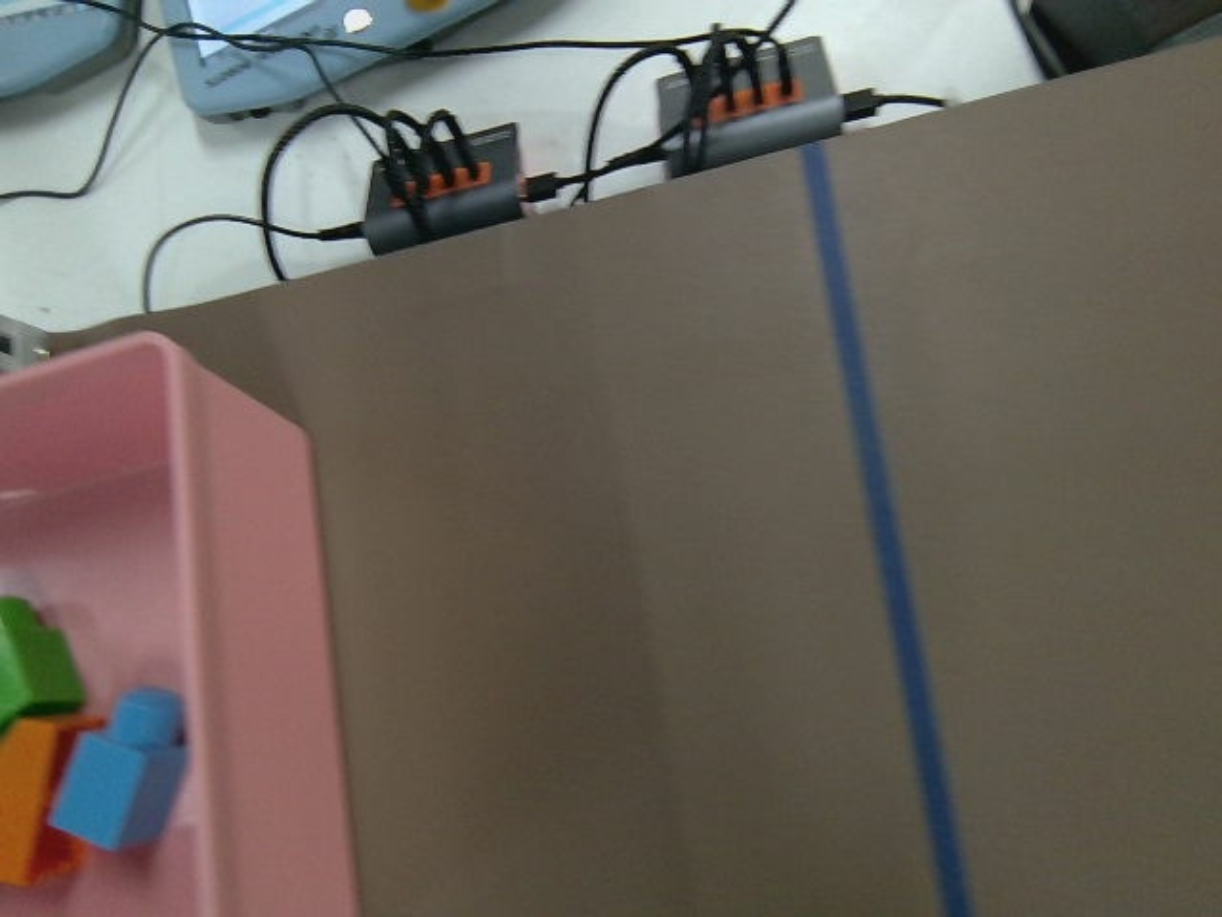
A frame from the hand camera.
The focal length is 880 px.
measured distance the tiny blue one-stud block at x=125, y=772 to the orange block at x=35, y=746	44 mm
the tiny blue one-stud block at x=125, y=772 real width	44 mm
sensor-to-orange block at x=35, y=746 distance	361 mm
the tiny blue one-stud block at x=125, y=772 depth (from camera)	352 mm
